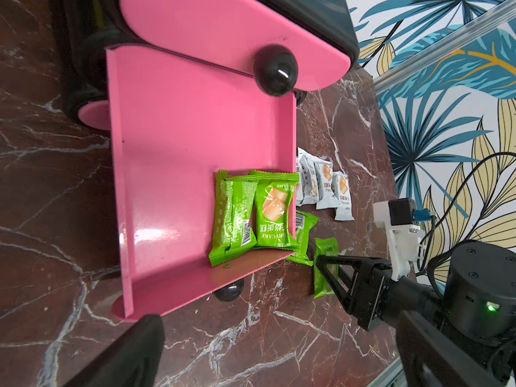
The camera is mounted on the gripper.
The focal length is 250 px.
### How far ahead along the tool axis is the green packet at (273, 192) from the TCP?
168mm

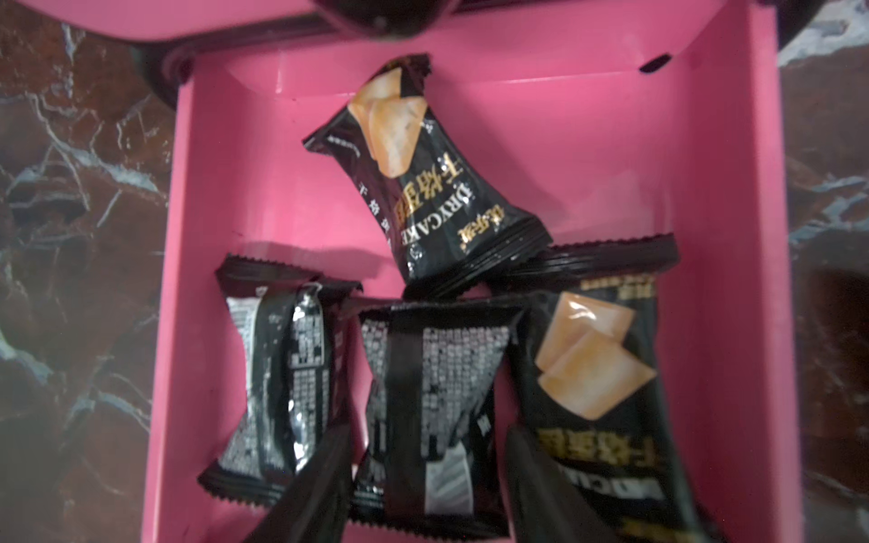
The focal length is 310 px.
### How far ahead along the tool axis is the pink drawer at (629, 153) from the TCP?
50mm

